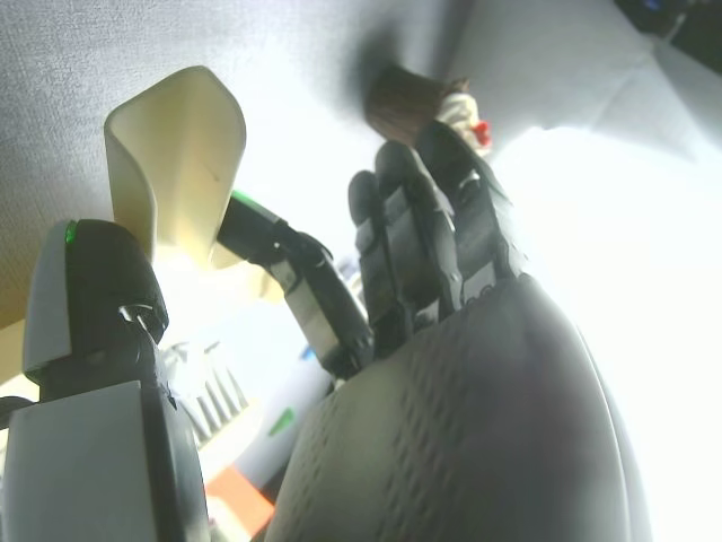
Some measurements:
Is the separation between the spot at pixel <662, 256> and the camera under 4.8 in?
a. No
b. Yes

a. No

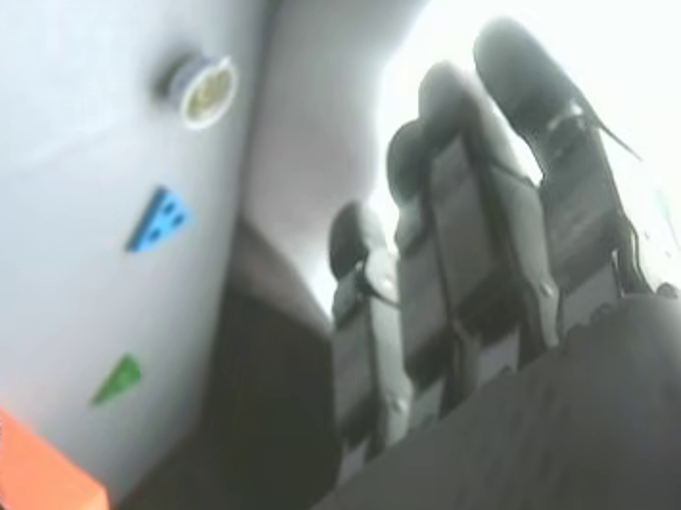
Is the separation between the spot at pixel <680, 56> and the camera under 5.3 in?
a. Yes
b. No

b. No

